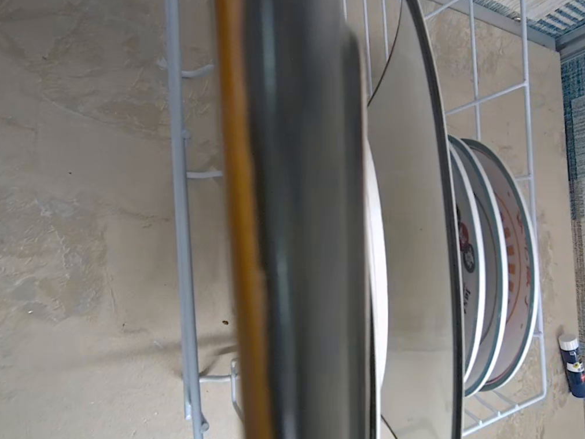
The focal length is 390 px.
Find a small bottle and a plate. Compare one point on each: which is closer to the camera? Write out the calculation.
Small bottle: pixel (567, 342), depth: about 60.7 cm
Plate: pixel (521, 315), depth: about 25.2 cm
Comparison: 25.2 < 60.7
Closer: plate
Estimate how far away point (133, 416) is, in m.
0.283
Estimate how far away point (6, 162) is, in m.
0.248
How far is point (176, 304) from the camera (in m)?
0.301
